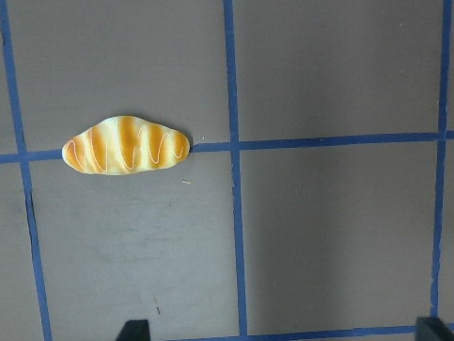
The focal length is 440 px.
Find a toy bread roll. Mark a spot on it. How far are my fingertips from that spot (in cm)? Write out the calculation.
Where the fingertips would meet: at (282, 327), depth ≈ 15.9 cm
Toy bread roll: at (126, 144), depth ≈ 46.2 cm
Ahead = object depth - fingertip depth = 46.2 - 15.9 = 30.3 cm
Right of the fingertips ≈ -14.3 cm
Down from the fingertips ≈ -11.9 cm
Total distance = sqrt(ahead^2 + right^2 + down^2) = sqrt(30.3^2 + (-14.3)^2 + (-11.9)^2) = 35.6 cm
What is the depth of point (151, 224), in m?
0.514
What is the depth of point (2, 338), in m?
0.536
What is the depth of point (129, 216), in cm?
51.1
